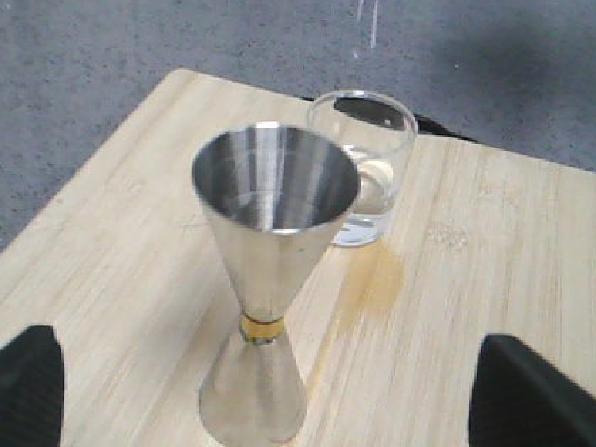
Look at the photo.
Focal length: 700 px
From the viewpoint of this shot, is the spot at pixel (404, 225) under 10 cm away? No.
From the viewpoint of this shot, is the spot at pixel (433, 228) under 20 cm away? No.
From the viewpoint of this shot, is the spot at pixel (290, 171) under 14 cm away? No.
From the viewpoint of this shot, is the spot at pixel (117, 407) under 52 cm away? Yes.
From the viewpoint of this shot, is the spot at pixel (236, 380) under 50 cm away? Yes.
From the viewpoint of this shot, is the spot at pixel (262, 137) under 50 cm away? Yes.
30 cm: is the spot at pixel (342, 86) farther than that from the camera? Yes.
How long would a straight line from the spot at pixel (236, 380) to the spot at pixel (404, 225) be? Answer in centimeters. Answer in a sentence. The estimated distance from the spot at pixel (404, 225) to the spot at pixel (236, 380) is 13.7 cm.
